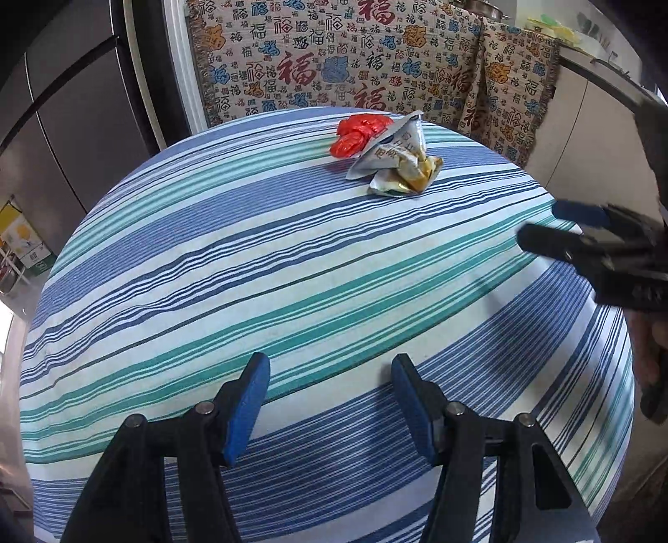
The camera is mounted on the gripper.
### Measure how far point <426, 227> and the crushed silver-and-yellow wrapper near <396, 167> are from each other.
Looks like 2.2 inches.

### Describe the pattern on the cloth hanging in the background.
It has red and dark Chinese-style characters with small blue and orange motifs on a beige background.

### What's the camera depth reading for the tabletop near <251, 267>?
Close to 6.4 inches.

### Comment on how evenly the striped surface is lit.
It is mostly brightly lit, with some soft shadows near the gripper in the foreground.

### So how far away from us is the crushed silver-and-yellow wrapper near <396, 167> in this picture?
I'd say 7.5 inches.

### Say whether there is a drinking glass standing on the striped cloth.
No, there isn't.

